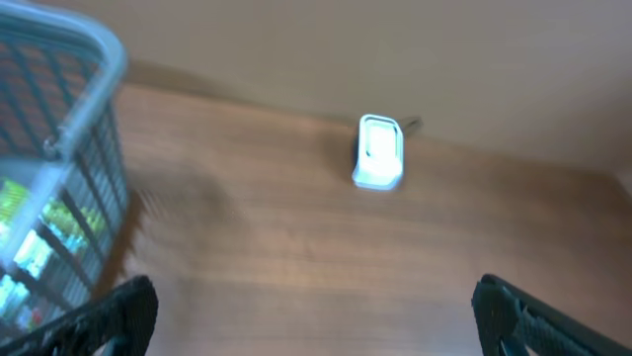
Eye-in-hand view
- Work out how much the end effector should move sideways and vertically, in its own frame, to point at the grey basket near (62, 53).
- 10.9 inches to the left / 1.7 inches up.
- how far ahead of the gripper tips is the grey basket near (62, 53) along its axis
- 11.8 inches.
